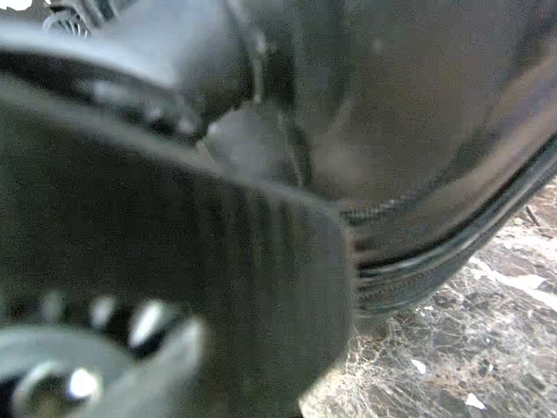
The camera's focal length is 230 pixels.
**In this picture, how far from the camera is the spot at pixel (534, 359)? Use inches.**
The scene depth at the spot at pixel (534, 359) is 5.9 inches.

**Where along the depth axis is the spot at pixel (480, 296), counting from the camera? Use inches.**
The range from the camera to the spot at pixel (480, 296) is 6.8 inches.

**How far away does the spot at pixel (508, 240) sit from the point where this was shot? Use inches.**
The depth of the spot at pixel (508, 240) is 7.4 inches.

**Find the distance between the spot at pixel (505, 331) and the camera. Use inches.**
The distance between the lens and the spot at pixel (505, 331) is 6.3 inches.

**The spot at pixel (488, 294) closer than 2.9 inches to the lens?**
no

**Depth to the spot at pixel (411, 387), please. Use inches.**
The distance from the camera to the spot at pixel (411, 387) is 6.1 inches.

